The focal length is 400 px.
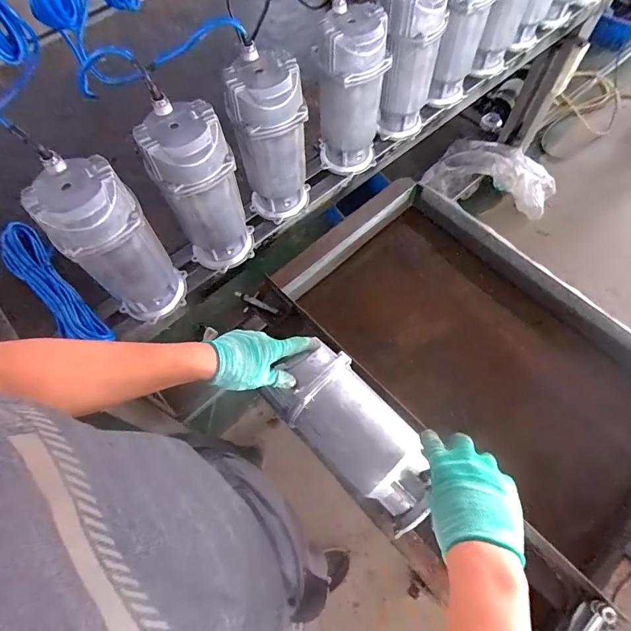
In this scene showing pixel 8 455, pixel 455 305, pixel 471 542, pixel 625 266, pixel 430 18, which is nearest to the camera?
pixel 8 455

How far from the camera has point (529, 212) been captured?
1.852m

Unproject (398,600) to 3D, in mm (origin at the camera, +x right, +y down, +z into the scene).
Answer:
(252, 868, 1212)

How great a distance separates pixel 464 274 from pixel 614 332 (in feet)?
1.028

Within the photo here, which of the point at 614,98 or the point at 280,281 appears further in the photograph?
the point at 614,98

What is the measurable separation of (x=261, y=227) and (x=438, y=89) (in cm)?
57.5

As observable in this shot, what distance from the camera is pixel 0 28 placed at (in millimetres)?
670

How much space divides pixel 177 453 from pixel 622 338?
85.3cm

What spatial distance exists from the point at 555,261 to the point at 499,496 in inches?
66.29

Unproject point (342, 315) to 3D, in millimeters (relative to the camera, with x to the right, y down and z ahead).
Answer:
(65, -1, 964)

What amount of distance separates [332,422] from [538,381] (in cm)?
53.6

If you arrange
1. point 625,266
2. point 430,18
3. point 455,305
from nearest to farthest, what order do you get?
1. point 430,18
2. point 455,305
3. point 625,266

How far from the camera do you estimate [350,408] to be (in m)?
0.582

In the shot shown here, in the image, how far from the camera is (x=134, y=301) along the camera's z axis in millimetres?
737

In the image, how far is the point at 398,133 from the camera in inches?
38.03

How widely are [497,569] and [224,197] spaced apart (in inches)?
24.62

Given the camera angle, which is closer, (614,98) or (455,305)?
(455,305)

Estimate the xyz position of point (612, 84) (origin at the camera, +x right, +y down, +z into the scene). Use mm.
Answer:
(1566, -1218, 2106)

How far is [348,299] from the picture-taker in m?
0.969

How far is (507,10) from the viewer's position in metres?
0.933

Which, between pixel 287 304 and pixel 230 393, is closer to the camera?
pixel 287 304

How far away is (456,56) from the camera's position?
92.1 centimetres

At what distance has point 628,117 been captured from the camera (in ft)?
6.957
